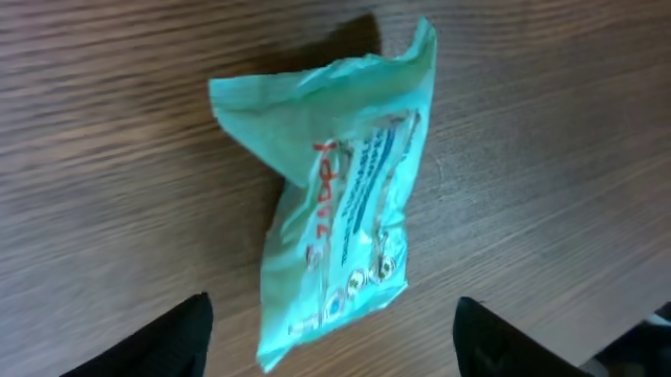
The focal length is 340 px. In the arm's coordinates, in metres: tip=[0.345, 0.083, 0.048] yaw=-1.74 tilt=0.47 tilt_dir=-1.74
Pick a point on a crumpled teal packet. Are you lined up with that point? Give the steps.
Crumpled teal packet: pixel (336, 209)
Spot straight below the gripper: (305, 271)
Offset right in the image ≈ 0.009 m
Offset up in the image ≈ 0.022 m
Image right, in the arm's axes = (cos(yaw), sin(yaw)) = (cos(-1.74), sin(-1.74)) = (-0.168, -0.986)
Image up, in the arm's axes = (-sin(yaw), cos(yaw)) = (0.986, -0.168)
Move = offset right × image right + offset up × image up = 0.009 × (-0.168, -0.986) + 0.022 × (0.986, -0.168) = (0.020, -0.013) m
Target = tip + move = (0.345, 0.083) + (0.020, -0.013) = (0.365, 0.070) m
Length of the move = √(0.020² + (-0.013)²) = 0.024 m
Lined up (within 0.02 m)? 0.024 ≥ 0.02, so no
